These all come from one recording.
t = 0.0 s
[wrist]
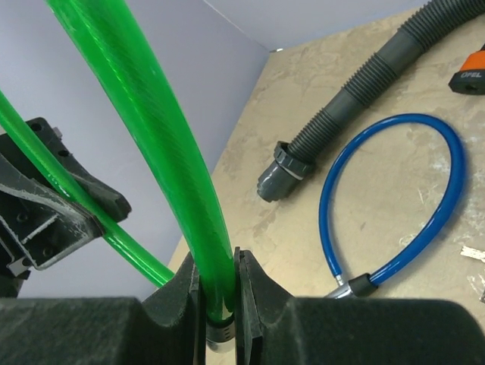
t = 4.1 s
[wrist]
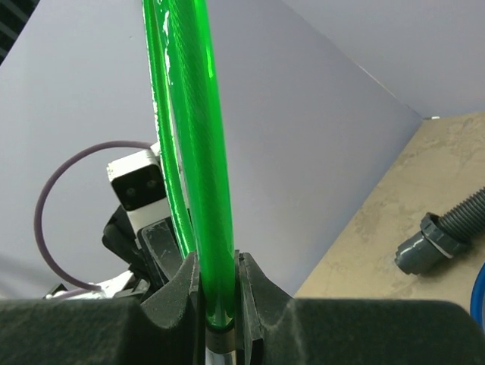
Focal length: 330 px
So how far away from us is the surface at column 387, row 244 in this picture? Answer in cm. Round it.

about 64 cm

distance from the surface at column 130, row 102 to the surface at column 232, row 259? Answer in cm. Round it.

about 79 cm

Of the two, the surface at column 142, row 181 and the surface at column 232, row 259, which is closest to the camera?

the surface at column 232, row 259

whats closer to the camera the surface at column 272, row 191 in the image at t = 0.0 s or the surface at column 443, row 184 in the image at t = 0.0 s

the surface at column 443, row 184 in the image at t = 0.0 s

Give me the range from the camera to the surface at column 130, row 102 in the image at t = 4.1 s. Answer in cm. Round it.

about 81 cm

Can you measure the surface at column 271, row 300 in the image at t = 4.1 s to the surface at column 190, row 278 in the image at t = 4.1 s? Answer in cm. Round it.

about 3 cm

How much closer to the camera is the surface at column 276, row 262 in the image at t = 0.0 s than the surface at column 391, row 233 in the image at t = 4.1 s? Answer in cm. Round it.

15 cm

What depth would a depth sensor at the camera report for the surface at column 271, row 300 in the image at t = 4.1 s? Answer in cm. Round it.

about 8 cm

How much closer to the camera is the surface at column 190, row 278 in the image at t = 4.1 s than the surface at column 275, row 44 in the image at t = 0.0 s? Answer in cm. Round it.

72 cm

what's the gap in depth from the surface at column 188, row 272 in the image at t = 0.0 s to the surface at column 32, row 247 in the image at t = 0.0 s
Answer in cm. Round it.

about 11 cm

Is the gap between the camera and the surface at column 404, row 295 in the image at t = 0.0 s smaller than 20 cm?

no

